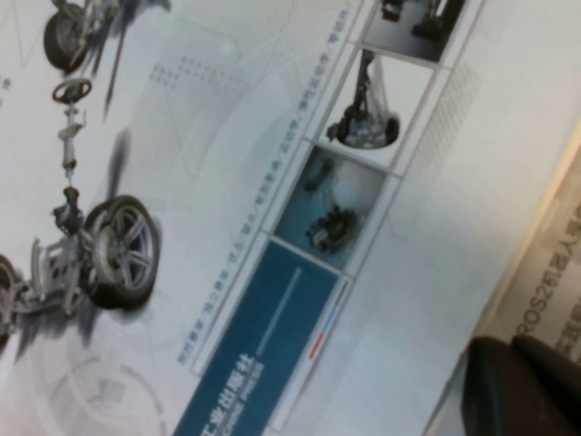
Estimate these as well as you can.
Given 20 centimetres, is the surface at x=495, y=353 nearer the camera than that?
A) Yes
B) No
A
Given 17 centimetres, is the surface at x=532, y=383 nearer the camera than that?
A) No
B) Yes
B
